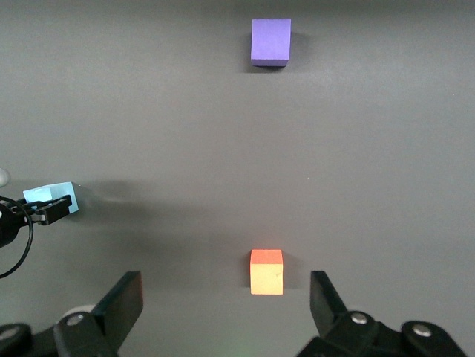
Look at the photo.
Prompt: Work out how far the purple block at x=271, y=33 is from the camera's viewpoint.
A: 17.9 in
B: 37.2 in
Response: A

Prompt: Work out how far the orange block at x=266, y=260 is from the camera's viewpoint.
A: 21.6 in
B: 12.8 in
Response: A

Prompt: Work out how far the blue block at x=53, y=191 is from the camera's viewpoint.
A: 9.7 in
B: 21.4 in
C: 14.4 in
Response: B

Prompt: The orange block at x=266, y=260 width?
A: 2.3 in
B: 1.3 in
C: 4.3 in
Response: A

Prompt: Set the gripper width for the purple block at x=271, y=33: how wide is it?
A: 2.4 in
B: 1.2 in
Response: A

